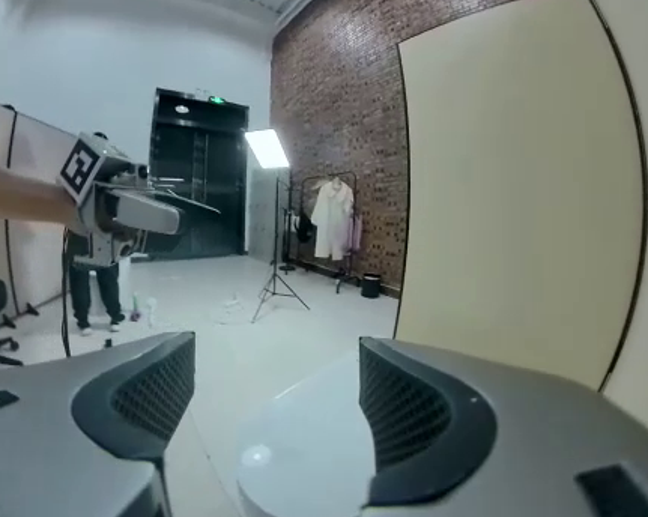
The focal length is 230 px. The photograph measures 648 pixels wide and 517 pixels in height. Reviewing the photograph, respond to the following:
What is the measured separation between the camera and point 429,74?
76.1 cm

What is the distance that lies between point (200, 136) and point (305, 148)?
2032 millimetres

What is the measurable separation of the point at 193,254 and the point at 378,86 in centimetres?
412.9

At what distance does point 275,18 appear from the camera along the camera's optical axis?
11.466ft

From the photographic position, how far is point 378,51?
7.656ft

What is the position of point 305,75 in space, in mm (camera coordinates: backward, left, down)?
(-3306, 195, -3252)

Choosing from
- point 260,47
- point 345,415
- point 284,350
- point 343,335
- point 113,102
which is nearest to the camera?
point 345,415

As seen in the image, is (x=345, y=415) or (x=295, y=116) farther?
(x=295, y=116)

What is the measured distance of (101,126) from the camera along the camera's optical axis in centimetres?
215.0

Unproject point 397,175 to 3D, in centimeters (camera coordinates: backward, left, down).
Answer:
(-253.9, -88.3, -94.6)

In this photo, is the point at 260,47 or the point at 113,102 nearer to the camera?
the point at 113,102

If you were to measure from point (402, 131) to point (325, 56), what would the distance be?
2106mm

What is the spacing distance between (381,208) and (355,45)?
97.54 inches

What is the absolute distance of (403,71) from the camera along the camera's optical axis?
829 mm

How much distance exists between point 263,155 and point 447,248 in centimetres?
157.4

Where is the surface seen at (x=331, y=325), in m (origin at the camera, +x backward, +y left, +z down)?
(-1.997, -0.074, 0.584)

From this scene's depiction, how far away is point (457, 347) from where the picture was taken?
863 mm

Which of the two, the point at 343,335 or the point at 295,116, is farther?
the point at 295,116

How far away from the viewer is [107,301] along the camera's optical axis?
1212 mm

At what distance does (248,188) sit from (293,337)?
3.513 m

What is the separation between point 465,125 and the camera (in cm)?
72.8

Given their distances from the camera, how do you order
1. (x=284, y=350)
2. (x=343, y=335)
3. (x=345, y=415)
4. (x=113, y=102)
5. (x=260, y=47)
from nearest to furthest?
1. (x=345, y=415)
2. (x=284, y=350)
3. (x=343, y=335)
4. (x=113, y=102)
5. (x=260, y=47)

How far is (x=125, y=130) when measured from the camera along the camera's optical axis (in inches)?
96.47
